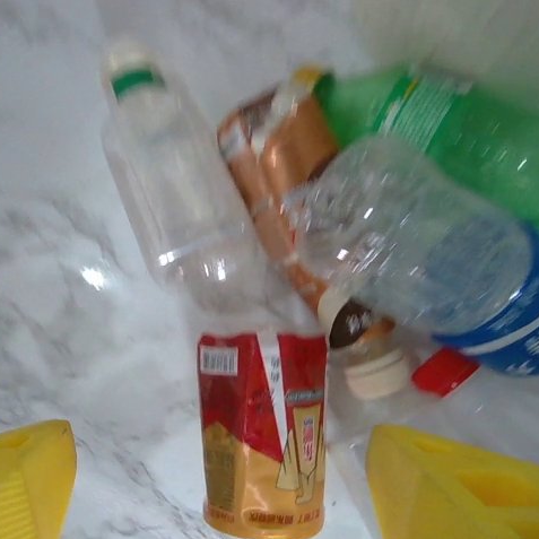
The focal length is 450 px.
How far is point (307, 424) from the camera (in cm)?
19.8
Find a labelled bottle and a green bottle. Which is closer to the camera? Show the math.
Labelled bottle: pixel (403, 242), depth: about 16.4 cm
Green bottle: pixel (516, 155), depth: about 20.3 cm
Comparison: 16.4 < 20.3
Closer: labelled bottle
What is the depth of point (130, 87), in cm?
26.0
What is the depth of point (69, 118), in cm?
31.7
